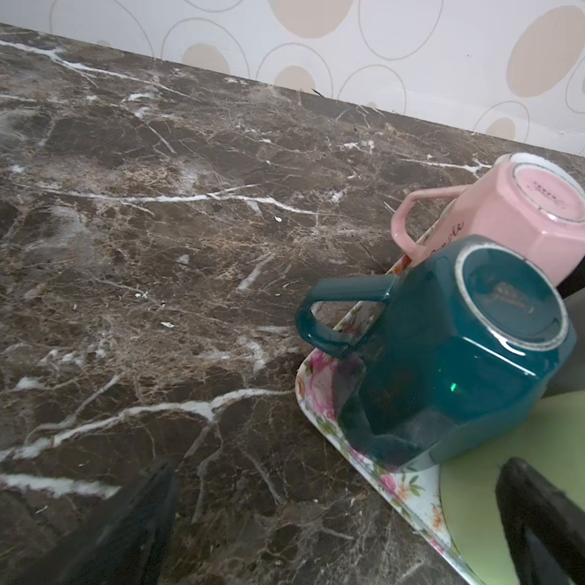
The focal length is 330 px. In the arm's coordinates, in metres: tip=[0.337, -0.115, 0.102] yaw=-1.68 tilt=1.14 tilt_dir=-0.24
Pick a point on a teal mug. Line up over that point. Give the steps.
Teal mug: pixel (442, 376)
Spot straight below the gripper: (282, 519)
Offset right in the picture ~ 0.044 m
Offset up in the picture ~ 0.035 m
Picture right, in the arm's axes = (cos(yaw), sin(yaw)) = (cos(-1.68), sin(-1.68)) = (-0.109, -0.994)
Picture up, in the arm's axes = (-sin(yaw), cos(yaw)) = (0.994, -0.109)
Move = offset right * picture right + offset up * picture up = 0.044 * (-0.109, -0.994) + 0.035 * (0.994, -0.109) = (0.030, -0.048) m
New position = tip + move = (0.337, -0.115) + (0.030, -0.048) = (0.367, -0.163) m
Length of the move = sqrt(0.030**2 + (-0.048)**2) = 0.057 m
Lined up before the move (within 0.02 m)? 0.057 >= 0.02, so no
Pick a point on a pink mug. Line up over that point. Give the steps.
Pink mug: pixel (526, 205)
Spot straight below the gripper: (282, 519)
Offset right in the picture ~ 0.096 m
Offset up in the picture ~ 0.116 m
Picture right, in the arm's axes = (cos(yaw), sin(yaw)) = (cos(-1.68), sin(-1.68)) = (-0.109, -0.994)
Picture up, in the arm's axes = (-sin(yaw), cos(yaw)) = (0.994, -0.109)
Move = offset right * picture right + offset up * picture up = 0.096 * (-0.109, -0.994) + 0.116 * (0.994, -0.109) = (0.105, -0.108) m
New position = tip + move = (0.337, -0.115) + (0.105, -0.108) = (0.442, -0.223) m
Length of the move = sqrt(0.105**2 + (-0.108)**2) = 0.151 m
Lined up before the move (within 0.02 m)? 0.151 >= 0.02, so no
